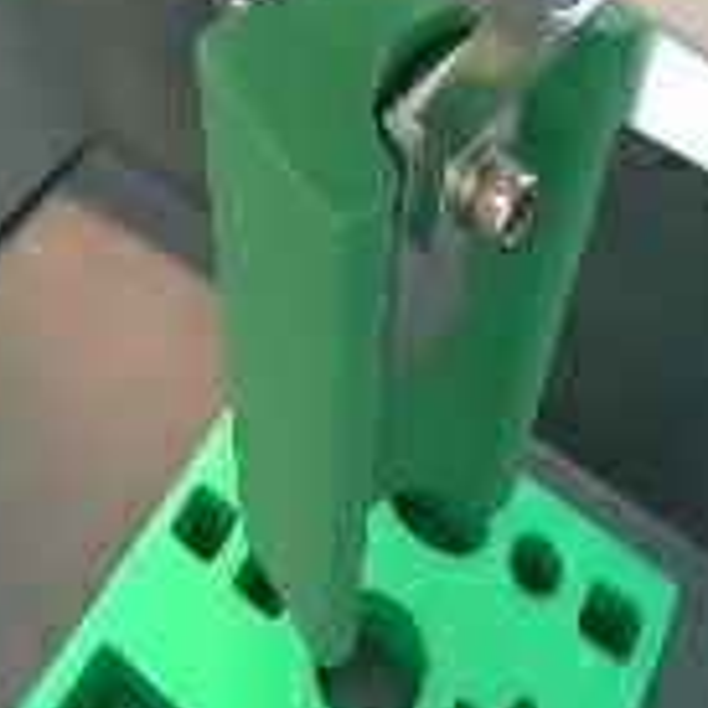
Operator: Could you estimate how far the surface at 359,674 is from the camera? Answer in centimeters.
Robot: 41.0 centimeters.
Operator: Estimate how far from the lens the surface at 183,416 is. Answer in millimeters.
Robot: 480 millimeters.
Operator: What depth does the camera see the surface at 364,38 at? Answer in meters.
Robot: 0.121 meters.
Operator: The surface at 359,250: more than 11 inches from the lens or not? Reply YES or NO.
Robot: NO.
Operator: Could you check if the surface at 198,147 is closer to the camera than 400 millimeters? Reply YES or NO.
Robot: NO.
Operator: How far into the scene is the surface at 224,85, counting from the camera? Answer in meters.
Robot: 0.116 meters.
